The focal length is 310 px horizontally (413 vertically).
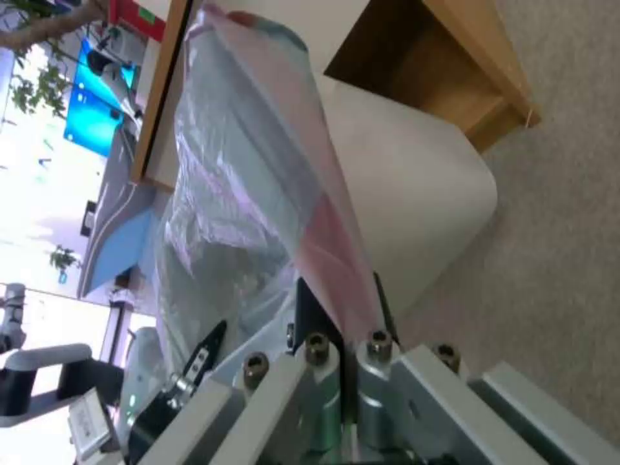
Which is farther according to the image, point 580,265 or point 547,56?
point 547,56

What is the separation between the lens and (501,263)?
1.408ft

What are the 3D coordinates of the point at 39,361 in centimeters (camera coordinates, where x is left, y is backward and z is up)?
(143.5, -164.3, -51.2)

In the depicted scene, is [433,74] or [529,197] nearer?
[529,197]

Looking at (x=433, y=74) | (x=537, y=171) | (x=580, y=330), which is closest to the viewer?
(x=580, y=330)

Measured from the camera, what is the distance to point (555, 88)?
418mm

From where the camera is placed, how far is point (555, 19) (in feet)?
1.432

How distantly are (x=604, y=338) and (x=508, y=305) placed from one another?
98mm

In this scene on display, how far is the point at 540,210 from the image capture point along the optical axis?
0.404 meters

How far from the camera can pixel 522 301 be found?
0.397 meters

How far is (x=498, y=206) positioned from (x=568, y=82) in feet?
0.471

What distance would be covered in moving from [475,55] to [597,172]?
0.575 ft

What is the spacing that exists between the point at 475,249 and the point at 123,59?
192.4cm

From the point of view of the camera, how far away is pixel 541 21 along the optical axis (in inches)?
17.77

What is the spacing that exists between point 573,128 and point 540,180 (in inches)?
2.28

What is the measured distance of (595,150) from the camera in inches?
14.53

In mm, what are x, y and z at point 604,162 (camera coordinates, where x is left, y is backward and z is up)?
(-340, -360, 61)

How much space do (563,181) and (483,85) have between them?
13.6cm

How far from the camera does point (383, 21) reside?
0.650 metres

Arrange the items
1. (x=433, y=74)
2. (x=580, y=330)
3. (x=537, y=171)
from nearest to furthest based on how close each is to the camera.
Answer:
(x=580, y=330)
(x=537, y=171)
(x=433, y=74)

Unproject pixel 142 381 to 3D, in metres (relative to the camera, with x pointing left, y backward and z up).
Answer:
(0.965, -1.790, -0.638)

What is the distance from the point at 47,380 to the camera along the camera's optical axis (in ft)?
6.044
